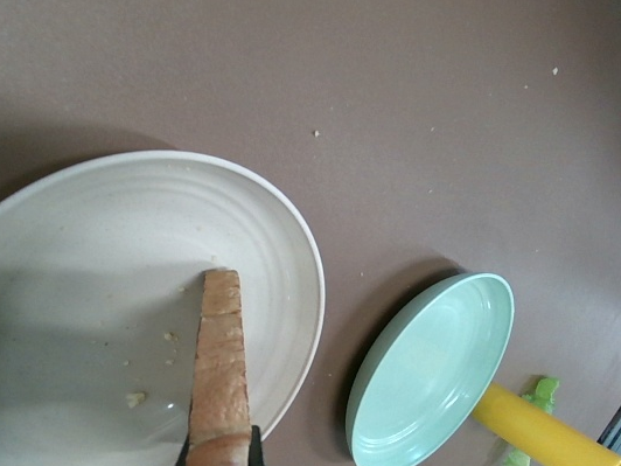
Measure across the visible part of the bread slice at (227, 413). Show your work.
Physical size ≈ 1.8 cm
Edges: (190, 411), (248, 415)
Size in the image = √((248 - 190)² + (415 - 411)²) = 58 px
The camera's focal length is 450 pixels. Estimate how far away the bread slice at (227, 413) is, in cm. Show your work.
Depth = focal length × physical size / size in the image = 450 × 1.8 / 58 = 14.0 cm
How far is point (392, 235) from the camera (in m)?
0.312
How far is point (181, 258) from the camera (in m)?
0.216
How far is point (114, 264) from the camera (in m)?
0.197
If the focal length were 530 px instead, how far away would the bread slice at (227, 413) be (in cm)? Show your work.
Depth = focal length × physical size / size in the image = 530 × 1.8 / 58 = 16.4 cm
